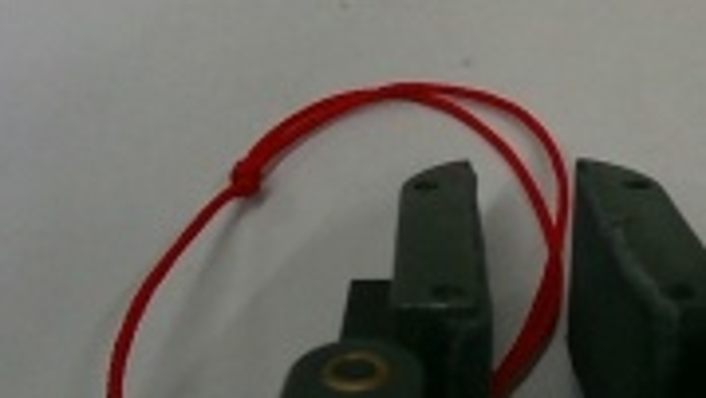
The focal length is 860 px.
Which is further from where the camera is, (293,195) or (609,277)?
(293,195)

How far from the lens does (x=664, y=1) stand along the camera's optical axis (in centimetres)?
13.0

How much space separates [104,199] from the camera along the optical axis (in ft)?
0.405

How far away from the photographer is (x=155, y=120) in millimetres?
128

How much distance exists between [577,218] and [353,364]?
0.112 ft

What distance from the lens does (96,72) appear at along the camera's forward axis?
13.2 cm

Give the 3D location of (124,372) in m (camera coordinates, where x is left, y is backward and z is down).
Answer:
(0.029, -0.113, 0.022)

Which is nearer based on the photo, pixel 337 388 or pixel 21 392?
pixel 337 388

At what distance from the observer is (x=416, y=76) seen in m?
0.128

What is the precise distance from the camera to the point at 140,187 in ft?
0.406

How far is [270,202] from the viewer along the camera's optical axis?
121mm

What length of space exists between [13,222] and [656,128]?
0.300ft

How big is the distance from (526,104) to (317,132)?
31mm

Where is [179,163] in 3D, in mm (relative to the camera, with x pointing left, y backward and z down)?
(24, -125, -5)

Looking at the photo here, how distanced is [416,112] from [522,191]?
2.0 cm

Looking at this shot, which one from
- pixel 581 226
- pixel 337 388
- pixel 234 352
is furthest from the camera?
pixel 234 352

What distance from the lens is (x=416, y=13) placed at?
0.434 ft

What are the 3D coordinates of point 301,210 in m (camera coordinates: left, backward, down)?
(0.007, -0.120, 0.002)

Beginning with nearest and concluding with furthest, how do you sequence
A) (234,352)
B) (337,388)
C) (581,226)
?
(337,388) → (581,226) → (234,352)

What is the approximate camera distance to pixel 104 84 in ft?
0.431

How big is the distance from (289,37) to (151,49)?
0.021m

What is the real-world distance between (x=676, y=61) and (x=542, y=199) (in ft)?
0.104

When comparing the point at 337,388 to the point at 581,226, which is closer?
the point at 337,388
